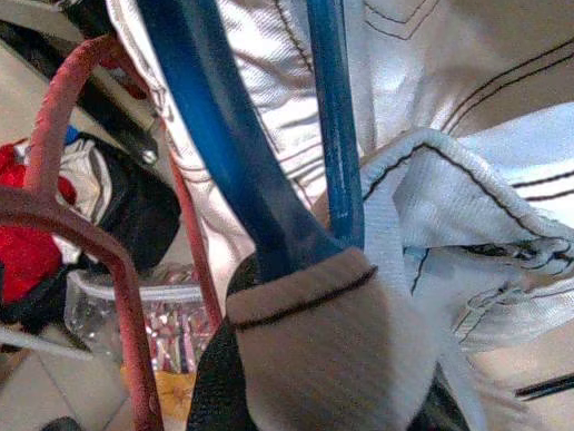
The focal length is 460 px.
Seen from the camera, of pixel (423, 206) and pixel (233, 385) the further one is pixel (423, 206).
The photo places pixel (63, 302) at a depth of 99.1 centimetres.
The distance separating pixel (63, 302) and pixel (233, 385) is roughly 106.3 centimetres.
The distance between the camera and pixel (439, 178) comes out to 8.5 centimetres.
Along the camera's viewing axis, pixel (337, 97) is 7.2 centimetres out.
Seen from the camera, pixel (318, 373) lies at a depth of 5.7 centimetres.
Along the camera's viewing axis, pixel (110, 148) is 104.3 centimetres out.
The vector from pixel (439, 178) to pixel (337, 97) has a length of 2.6 centimetres.
